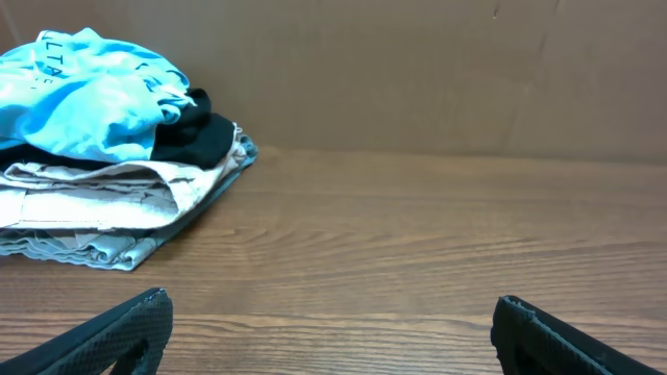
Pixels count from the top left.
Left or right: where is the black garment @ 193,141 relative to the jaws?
left

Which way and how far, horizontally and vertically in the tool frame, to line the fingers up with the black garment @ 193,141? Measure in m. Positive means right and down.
-0.168, 0.054

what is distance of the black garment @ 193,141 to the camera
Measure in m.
0.400

